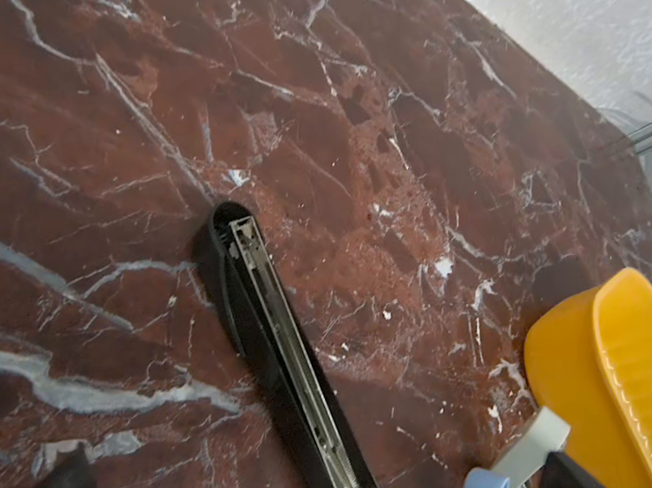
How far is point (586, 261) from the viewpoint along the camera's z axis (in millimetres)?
506

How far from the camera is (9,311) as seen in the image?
0.170m

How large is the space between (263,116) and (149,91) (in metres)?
0.071

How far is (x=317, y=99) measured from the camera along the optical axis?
321 mm

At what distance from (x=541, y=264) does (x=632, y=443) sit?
175mm

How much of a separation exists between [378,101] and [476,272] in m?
0.153

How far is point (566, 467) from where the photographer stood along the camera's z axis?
0.287ft

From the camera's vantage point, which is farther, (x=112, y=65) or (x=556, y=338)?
(x=556, y=338)

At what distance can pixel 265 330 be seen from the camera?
0.207 meters

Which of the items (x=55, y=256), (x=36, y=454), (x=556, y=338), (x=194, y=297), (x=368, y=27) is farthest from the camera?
(x=368, y=27)

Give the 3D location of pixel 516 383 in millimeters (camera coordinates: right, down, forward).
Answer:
(144, 98, 350)

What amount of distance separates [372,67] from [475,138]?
13.4 cm

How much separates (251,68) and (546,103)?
473 millimetres

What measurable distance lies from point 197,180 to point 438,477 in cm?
21.1

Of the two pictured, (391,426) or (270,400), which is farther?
(391,426)

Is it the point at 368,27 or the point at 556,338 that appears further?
the point at 368,27

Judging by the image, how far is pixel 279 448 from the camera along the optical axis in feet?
0.717

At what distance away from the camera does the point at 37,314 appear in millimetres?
175

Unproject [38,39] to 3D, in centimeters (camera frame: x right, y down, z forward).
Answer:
(-14.0, -9.3, 21.1)

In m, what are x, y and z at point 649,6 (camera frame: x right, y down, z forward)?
(0.451, -0.312, 0.625)

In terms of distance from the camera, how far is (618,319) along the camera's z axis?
42.0 cm

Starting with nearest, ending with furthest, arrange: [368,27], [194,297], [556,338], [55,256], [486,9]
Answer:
[55,256] → [194,297] → [556,338] → [368,27] → [486,9]

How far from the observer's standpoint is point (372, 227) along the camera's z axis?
12.24 inches
